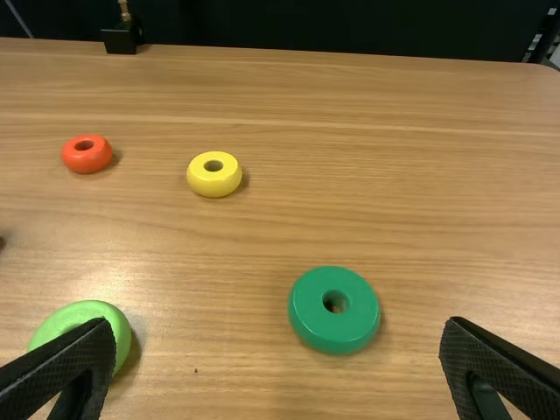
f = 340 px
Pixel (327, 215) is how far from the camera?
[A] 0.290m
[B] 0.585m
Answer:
A
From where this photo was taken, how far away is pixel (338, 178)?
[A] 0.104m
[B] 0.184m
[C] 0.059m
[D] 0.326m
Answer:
D
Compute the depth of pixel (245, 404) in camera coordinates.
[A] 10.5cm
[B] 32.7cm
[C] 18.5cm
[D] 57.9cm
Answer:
C
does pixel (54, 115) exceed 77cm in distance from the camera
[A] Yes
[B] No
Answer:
B
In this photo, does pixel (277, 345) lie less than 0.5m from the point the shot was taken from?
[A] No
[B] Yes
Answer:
B
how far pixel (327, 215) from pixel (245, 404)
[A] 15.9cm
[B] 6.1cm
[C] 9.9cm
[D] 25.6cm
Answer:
A
